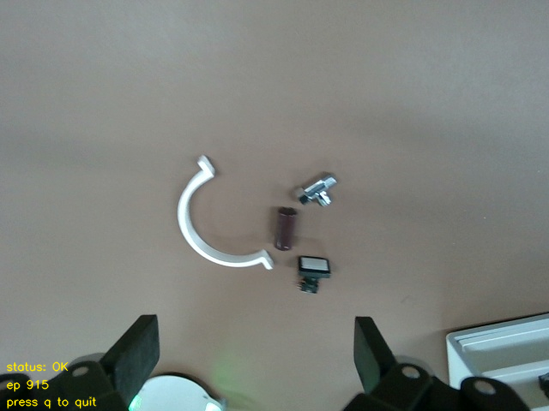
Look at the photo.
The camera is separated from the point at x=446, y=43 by 41.9 cm.
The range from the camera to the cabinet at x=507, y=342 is 58.0 cm.
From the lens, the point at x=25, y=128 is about 46.4 cm away.
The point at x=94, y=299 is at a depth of 57.9 cm.
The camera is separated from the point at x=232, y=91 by 44.3 cm.
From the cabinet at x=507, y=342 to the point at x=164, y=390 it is 63.1 cm.
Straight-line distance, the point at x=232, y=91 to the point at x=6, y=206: 39.8 cm.
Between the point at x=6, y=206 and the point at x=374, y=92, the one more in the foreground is the point at x=374, y=92.
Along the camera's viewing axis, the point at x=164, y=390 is 62.7 cm out.
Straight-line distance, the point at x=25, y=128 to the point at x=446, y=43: 58.0 cm.
